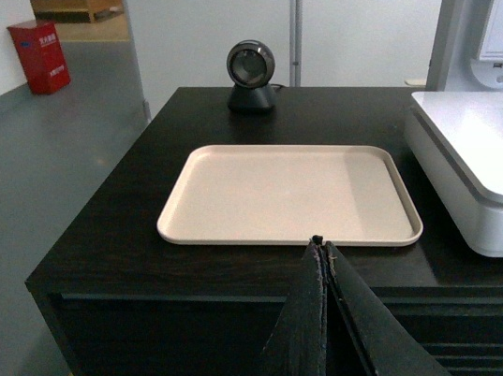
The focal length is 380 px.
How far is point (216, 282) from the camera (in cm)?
37.7
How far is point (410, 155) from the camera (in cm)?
58.5
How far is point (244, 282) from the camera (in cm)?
37.5
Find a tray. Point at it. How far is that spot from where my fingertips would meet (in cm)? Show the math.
Where the fingertips would meet: pixel (319, 248), depth: about 10.0 cm
Tray: pixel (236, 194), depth: about 50.4 cm
Forward = object depth - fingertip depth = 50.4 - 10.0 = 40.4 cm
Right of the fingertips: about -7.6 cm
Down from the fingertips: about 1.8 cm
Straight-line distance = sqrt(forward^2 + right^2 + down^2) = sqrt(40.4^2 + (-7.6)^2 + 1.8^2) = 41.1 cm
